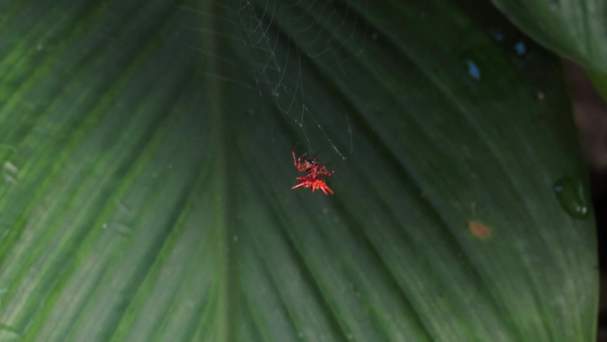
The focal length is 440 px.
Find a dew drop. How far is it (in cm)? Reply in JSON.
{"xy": [572, 196], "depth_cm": 10.5}
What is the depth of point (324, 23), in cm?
11.7
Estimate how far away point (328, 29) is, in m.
0.12
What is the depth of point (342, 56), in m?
0.12
